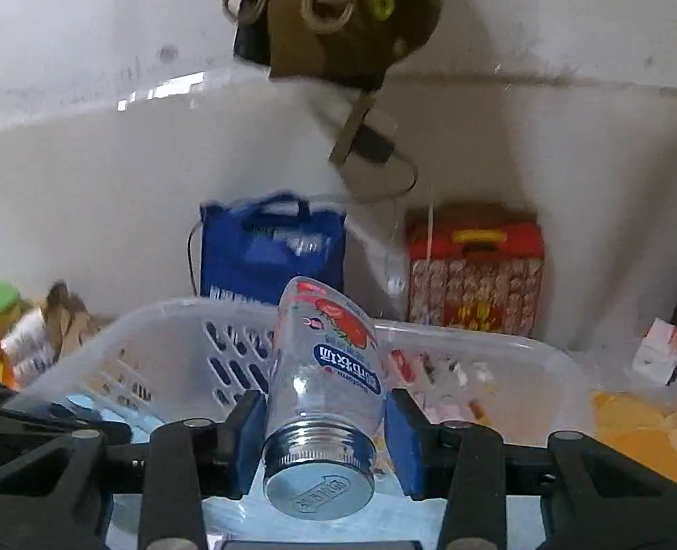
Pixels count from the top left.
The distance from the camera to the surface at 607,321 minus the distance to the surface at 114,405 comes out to 720 millimeters.
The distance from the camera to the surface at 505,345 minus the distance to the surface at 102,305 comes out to -737 millimeters.
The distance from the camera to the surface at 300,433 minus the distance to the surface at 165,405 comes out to -215 millimeters.
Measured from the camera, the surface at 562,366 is 242 millimeters away.
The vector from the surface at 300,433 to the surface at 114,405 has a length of 225 millimeters.
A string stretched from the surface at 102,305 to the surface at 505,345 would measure 943 millimeters.
